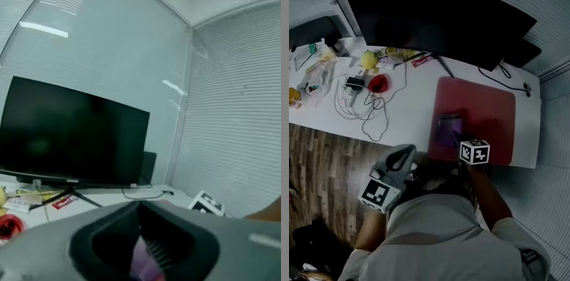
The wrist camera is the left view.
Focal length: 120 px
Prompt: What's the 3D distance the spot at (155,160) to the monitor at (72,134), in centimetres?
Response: Close to 68.1 centimetres.

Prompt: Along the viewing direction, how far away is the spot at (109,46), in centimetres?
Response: The camera is 65.3 centimetres from the spot at (109,46).

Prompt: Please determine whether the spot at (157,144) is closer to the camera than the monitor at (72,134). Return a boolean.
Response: false

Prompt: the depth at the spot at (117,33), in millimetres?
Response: Roughly 667 millimetres.

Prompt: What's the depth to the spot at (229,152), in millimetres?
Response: It's about 735 millimetres away.

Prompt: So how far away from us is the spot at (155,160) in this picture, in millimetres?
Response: Around 980 millimetres.

